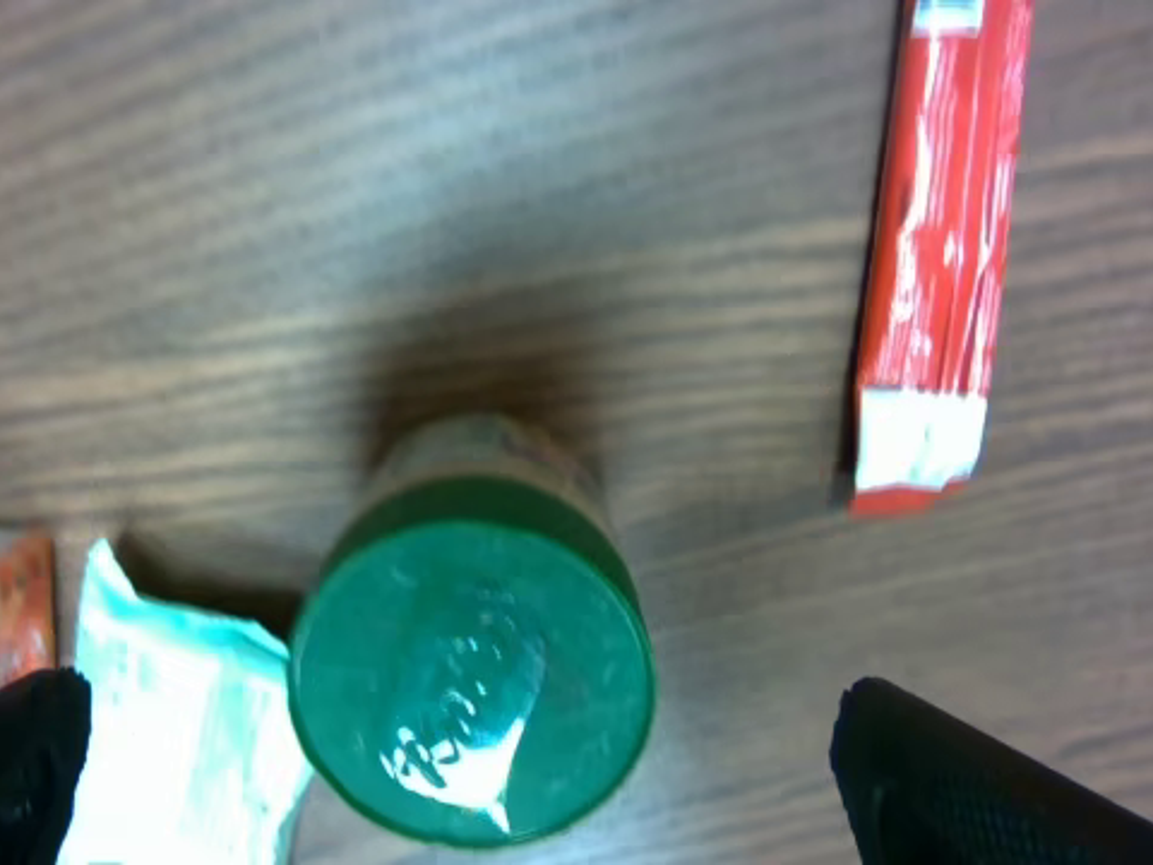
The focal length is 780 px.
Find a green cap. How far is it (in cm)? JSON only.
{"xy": [469, 640], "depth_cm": 12.9}
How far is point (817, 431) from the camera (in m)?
0.21
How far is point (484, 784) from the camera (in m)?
0.13
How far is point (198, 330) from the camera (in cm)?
20.8
